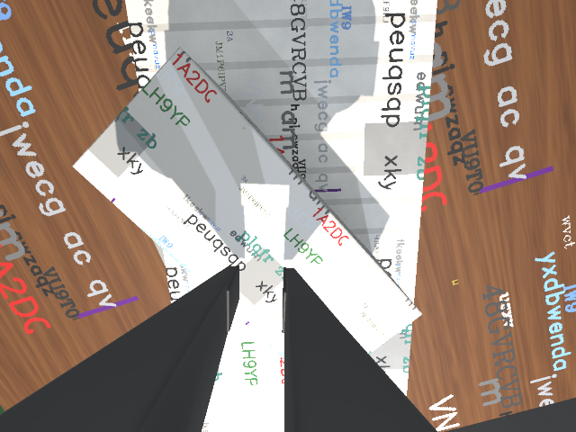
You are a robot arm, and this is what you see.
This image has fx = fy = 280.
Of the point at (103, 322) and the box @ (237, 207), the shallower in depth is the box @ (237, 207).
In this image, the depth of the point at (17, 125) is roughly 209 millimetres.
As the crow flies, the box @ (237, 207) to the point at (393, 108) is 151 millimetres.
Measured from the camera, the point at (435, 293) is 247 millimetres away.
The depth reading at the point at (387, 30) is 197 millimetres.
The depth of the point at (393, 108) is 210 millimetres.
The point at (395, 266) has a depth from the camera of 240 millimetres.
